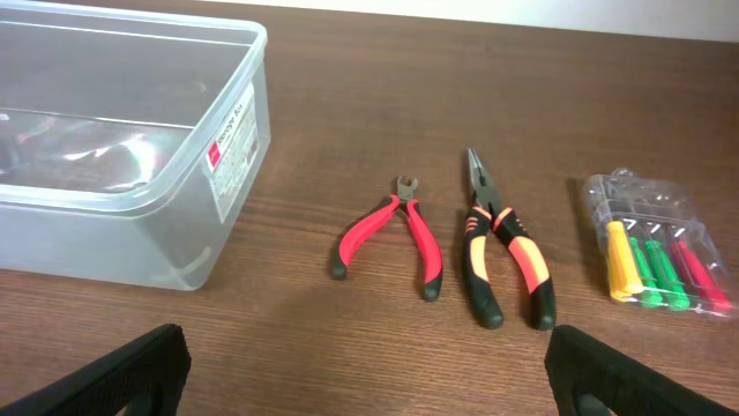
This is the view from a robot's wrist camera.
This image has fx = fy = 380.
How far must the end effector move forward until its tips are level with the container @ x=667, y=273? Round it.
Something like 13 cm.
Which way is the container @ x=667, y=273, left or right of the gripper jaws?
right
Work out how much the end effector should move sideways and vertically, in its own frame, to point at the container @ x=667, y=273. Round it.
You'd move 20 cm to the right and 7 cm down.
